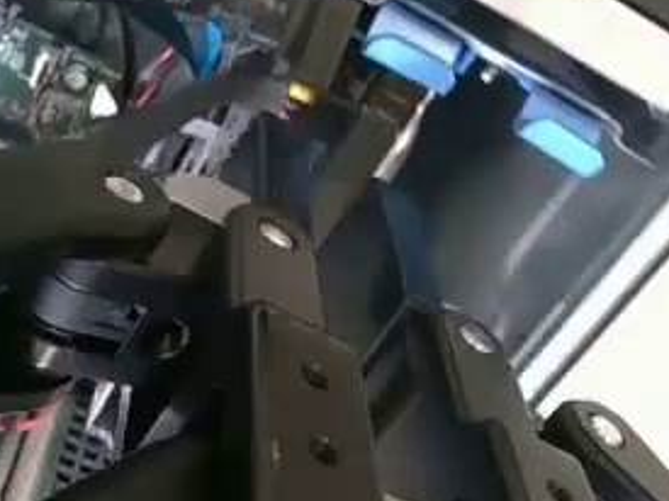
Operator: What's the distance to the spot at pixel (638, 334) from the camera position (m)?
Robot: 0.388 metres
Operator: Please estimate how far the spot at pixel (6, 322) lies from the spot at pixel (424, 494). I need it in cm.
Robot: 5.0 centimetres
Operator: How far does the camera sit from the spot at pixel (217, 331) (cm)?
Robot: 10.6 centimetres
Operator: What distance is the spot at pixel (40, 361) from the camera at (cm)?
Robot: 10.6 centimetres
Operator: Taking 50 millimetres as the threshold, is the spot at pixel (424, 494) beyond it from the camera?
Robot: Yes
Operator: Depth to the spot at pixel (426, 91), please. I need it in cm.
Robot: 17.4 centimetres
